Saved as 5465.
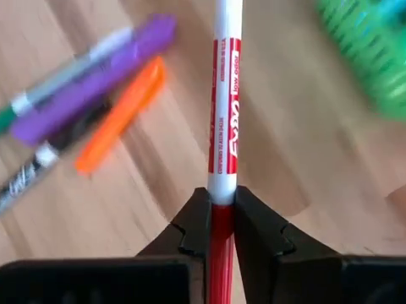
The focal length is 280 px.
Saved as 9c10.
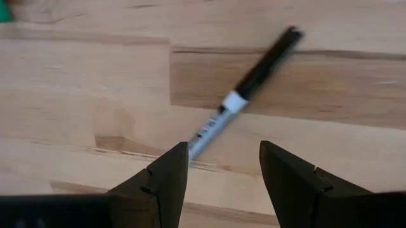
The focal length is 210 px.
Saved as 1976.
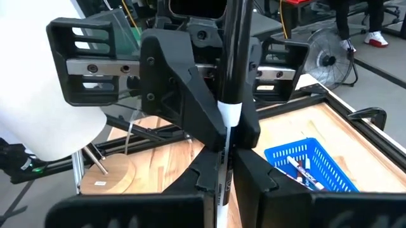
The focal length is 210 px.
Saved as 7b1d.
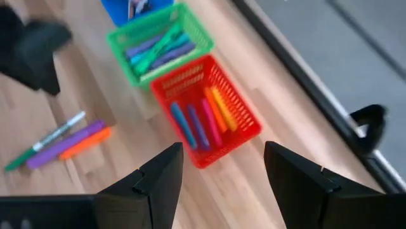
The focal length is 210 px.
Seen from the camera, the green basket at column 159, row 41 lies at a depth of 0.368m.
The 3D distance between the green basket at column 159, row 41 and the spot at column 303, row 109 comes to 0.289m.
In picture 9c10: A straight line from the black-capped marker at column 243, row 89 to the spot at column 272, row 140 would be 0.044m long.
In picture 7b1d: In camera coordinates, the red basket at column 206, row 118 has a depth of 0.355m.
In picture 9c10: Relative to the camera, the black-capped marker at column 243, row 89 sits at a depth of 0.132m.
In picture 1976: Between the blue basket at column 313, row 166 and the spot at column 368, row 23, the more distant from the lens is the spot at column 368, row 23.
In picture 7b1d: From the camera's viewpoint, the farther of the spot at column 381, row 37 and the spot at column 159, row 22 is the spot at column 381, row 37.
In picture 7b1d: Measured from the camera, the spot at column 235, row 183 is 0.330m away.
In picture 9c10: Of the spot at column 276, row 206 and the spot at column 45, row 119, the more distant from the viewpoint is the spot at column 45, row 119.
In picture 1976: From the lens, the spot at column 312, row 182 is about 0.398m away.
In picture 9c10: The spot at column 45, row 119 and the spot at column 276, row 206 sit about 0.189m from each other.
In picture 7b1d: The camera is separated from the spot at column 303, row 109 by 0.375m.
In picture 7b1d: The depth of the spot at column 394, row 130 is 1.289m.
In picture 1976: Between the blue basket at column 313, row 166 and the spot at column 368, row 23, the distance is 3.254m.
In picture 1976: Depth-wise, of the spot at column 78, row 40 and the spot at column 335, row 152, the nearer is the spot at column 78, row 40.
